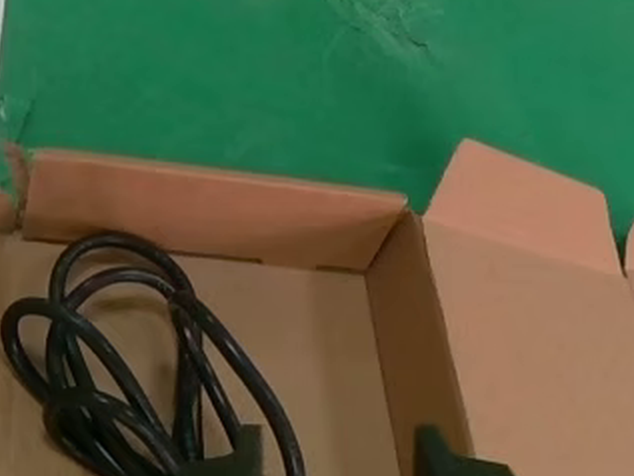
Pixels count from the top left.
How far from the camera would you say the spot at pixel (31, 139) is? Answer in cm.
37.6 cm
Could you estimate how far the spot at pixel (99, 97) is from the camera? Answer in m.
0.402 m
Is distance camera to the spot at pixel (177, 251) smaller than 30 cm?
no
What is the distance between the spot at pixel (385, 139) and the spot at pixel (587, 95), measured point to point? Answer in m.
0.186 m
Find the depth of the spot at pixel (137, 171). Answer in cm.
32.5 cm
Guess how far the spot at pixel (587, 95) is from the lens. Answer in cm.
55.8 cm
